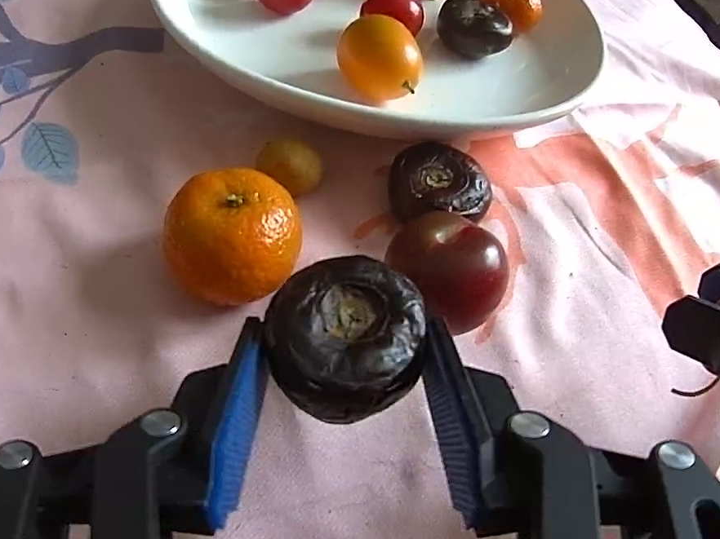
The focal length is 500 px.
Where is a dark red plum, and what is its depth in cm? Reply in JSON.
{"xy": [450, 268], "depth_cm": 14.6}
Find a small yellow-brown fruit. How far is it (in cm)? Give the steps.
Position in the image: (291, 166)
Edges: (266, 143), (319, 184)
Size in the image = √((319 − 266)² + (184 − 143)²) = 67 px
Real size ≈ 2.5 cm
Distance = focal length × real size ÷ size in the image = 500 × 2.5 ÷ 67 = 18.7 cm
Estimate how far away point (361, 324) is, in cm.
11.4
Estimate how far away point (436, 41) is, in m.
0.264
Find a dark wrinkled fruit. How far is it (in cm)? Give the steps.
Position in the image: (344, 350)
Edges: (269, 360), (427, 317)
Size in the image = √((427 − 269)² + (360 − 317)²) = 164 px
Real size ≈ 3.8 cm
Distance = focal length × real size ÷ size in the image = 500 × 3.8 ÷ 164 = 11.6 cm
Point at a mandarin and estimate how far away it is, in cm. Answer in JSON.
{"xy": [233, 236], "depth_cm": 14.5}
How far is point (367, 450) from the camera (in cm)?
13.9
